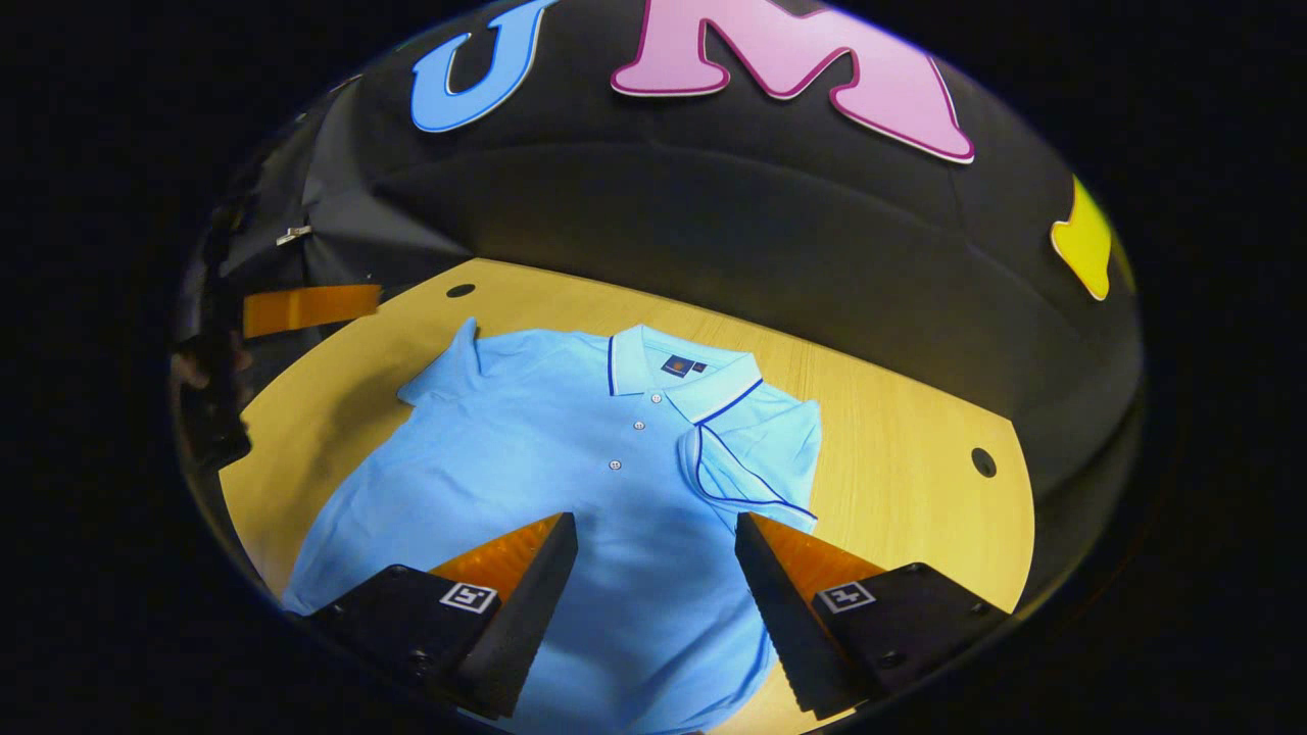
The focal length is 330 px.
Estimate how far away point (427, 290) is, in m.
0.489
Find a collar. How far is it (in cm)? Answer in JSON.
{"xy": [715, 391], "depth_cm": 30.7}
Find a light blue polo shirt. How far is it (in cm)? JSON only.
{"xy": [628, 427], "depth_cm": 27.1}
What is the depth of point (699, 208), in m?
0.315
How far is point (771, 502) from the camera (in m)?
0.196
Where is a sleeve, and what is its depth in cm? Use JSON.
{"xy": [478, 360], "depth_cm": 33.5}
